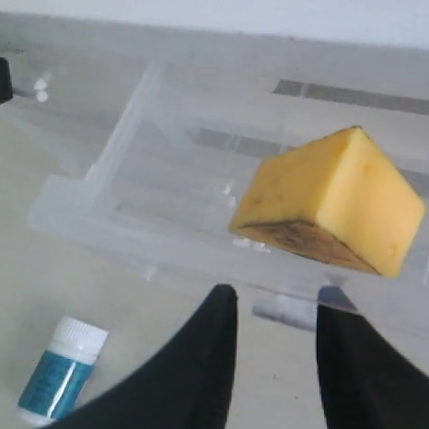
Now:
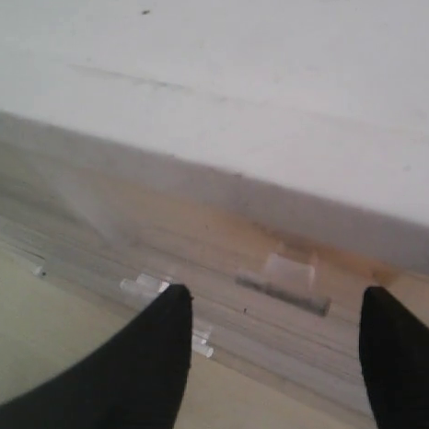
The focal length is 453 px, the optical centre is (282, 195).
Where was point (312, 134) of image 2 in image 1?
[365, 10]
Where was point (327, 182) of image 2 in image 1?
[379, 40]
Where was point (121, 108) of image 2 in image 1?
[215, 13]
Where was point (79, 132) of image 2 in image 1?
[186, 35]
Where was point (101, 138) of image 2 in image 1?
[204, 37]
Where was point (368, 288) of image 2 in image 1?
on the gripper
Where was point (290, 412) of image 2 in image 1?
hidden
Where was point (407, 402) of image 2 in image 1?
on the gripper
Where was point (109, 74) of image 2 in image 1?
out of view
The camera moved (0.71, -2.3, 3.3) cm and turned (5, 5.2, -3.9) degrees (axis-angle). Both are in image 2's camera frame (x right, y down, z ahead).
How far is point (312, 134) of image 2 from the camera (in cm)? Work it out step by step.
Match in image 1: (365, 10)
Lens distortion: small
Without the rotation = (365, 10) rotated by (-5, -5.2, 3.9) degrees = (332, 61)
Shift in y = 61 - 134 = -73 px
Pixels from centre = 61 - 195 = -134 px
Depth = (focal length · move down - pixels from centre · move ahead) / shift = (453 · (-2.3) - (-134) · 3.3) / (-73) = (-1041.9 - (-442.2)) / (-73) = -599.7 / (-73) = 8.2 cm
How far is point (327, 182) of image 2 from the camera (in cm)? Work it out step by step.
Match in image 1: (379, 40)
Lens distortion: small
Without the rotation = (379, 40) rotated by (-5, -5.2, 3.9) degrees = (343, 90)
Shift in y = 90 - 182 = -92 px
Pixels from centre = 90 - 195 = -105 px
Depth = (focal length · move down - pixels from centre · move ahead) / shift = (453 · (-2.3) - (-105) · 3.3) / (-92) = (-1041.9 - (-346.5)) / (-92) = -695.4 / (-92) = 7.6 cm
